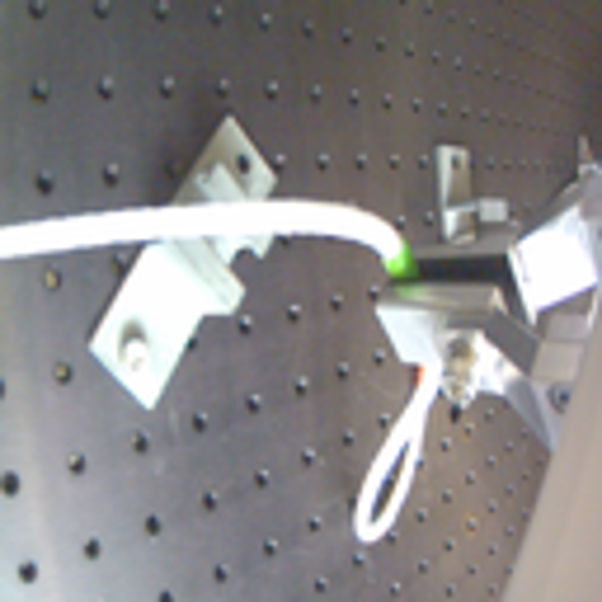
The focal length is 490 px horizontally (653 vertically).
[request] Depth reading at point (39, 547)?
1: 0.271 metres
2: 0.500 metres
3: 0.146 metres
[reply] 3
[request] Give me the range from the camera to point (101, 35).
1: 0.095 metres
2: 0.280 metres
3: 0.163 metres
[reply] 3
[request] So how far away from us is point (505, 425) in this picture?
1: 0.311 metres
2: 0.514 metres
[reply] 1
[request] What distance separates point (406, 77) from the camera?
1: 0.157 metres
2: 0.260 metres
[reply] 2
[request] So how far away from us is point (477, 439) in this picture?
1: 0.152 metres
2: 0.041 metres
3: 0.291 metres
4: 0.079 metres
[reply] 3
